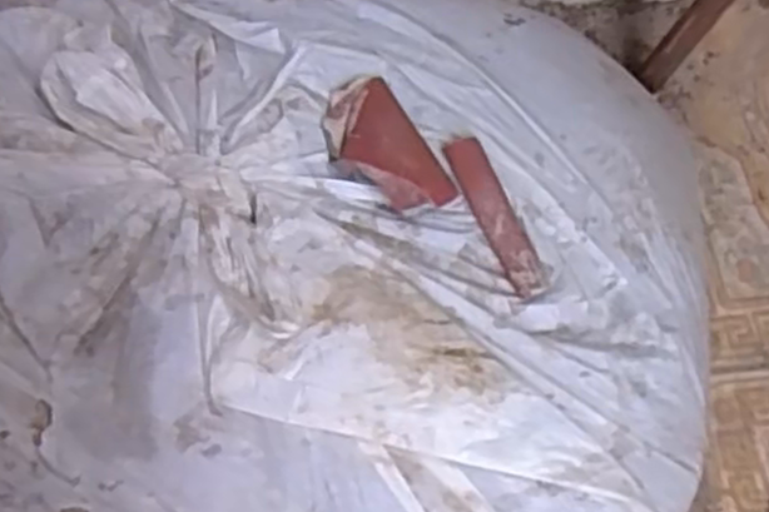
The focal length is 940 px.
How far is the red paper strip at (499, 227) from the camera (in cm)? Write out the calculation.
Opposite edges: (455, 138), (536, 293)
True span ≈ 10.2 cm
Span in the image = √((536 − 455)² + (293 − 138)²) = 175 px
Depth = focal length × true span / span in the image = 940 × 10.2 / 175 = 54.8 cm
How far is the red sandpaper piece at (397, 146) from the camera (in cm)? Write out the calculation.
Opposite edges: (353, 81), (441, 206)
True span ≈ 9.1 cm
Span in the image = √((441 − 353)² + (206 − 81)²) = 153 px
Depth = focal length × true span / span in the image = 940 × 9.1 / 153 = 55.9 cm
